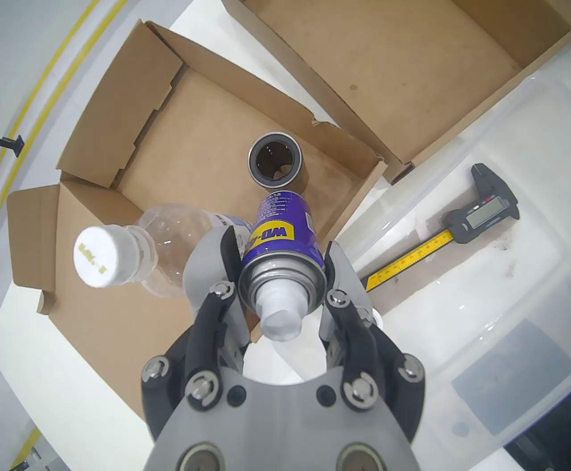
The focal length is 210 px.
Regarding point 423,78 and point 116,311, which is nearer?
point 423,78

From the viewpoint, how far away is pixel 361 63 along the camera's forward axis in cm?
23.8

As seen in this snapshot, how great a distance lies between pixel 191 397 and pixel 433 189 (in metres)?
0.28

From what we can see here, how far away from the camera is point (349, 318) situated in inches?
3.37

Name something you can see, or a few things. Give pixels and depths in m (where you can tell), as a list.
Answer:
- black sleeve (276, 159): 0.233 m
- caliper (473, 213): 0.209 m
- clear bottle (169, 237)
- bin (514, 311)
- can (276, 223)

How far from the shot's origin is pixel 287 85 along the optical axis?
25.7cm

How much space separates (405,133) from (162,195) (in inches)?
12.46

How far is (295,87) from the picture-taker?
0.837ft

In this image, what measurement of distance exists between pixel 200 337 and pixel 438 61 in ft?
1.15

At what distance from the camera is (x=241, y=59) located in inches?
10.50

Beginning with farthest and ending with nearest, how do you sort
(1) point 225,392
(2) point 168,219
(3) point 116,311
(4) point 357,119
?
1. (3) point 116,311
2. (4) point 357,119
3. (2) point 168,219
4. (1) point 225,392

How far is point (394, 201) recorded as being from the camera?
0.24 metres

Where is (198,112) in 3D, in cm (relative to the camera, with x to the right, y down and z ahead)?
(-11.0, -17.8, 27.8)

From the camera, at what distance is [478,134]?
219 mm

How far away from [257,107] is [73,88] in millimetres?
1960

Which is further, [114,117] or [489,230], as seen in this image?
[114,117]

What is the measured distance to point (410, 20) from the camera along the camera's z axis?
224 millimetres

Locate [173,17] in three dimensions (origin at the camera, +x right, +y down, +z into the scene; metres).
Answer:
(-0.638, -1.345, 1.145)
